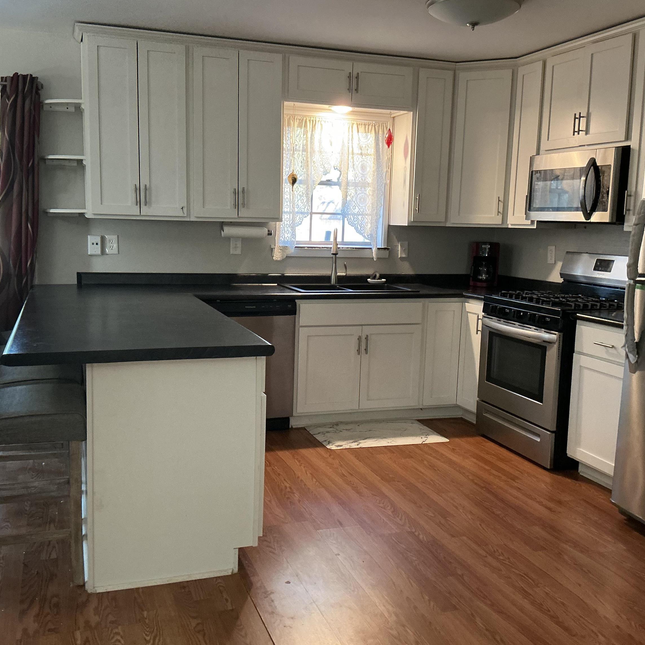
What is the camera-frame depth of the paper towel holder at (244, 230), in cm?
477.2
